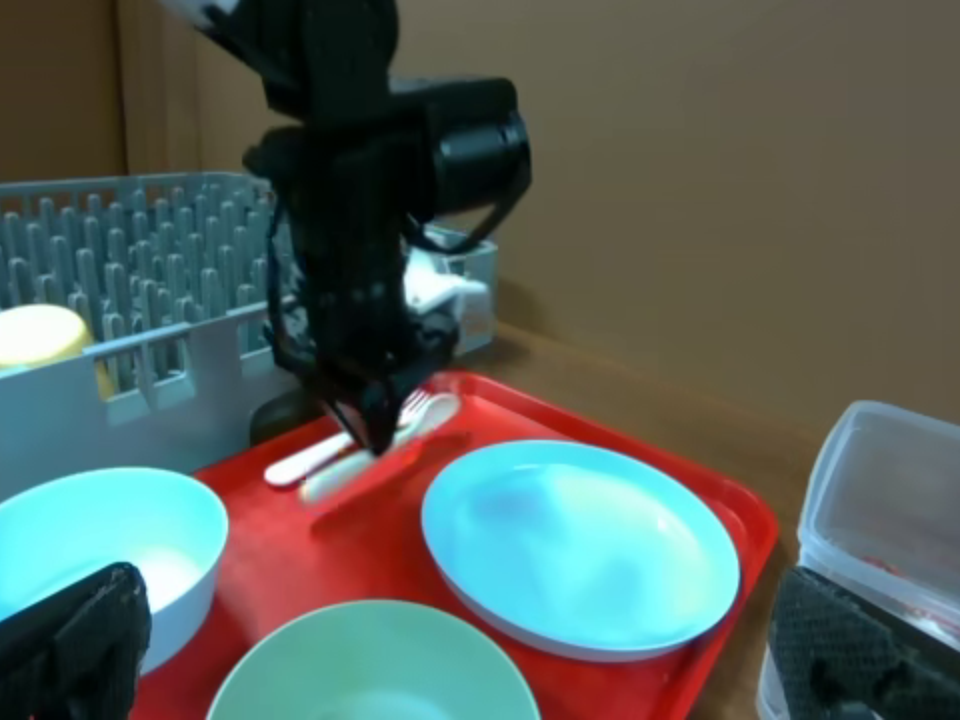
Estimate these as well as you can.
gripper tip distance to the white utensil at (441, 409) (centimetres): 40.6
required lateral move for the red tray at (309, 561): left
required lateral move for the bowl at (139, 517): left
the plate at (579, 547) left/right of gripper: right
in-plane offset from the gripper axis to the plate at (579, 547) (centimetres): right: 7.0, down: 19.5
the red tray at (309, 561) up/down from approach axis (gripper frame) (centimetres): down: 18.4
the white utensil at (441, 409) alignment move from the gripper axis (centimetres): left: 1.7, down: 17.2
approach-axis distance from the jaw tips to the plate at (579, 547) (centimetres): 23.8
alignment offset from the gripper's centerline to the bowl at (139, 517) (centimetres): left: 17.3, down: 14.9
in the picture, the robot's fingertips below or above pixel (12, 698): above
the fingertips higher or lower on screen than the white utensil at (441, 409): lower
